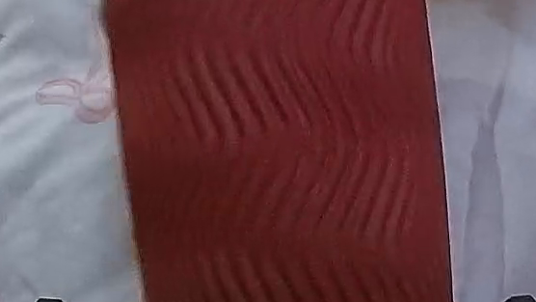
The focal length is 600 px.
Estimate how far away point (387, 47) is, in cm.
12.0
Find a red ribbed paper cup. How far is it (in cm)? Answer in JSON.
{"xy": [268, 45], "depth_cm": 11.3}
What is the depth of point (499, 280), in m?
0.149
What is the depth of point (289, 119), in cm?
11.1
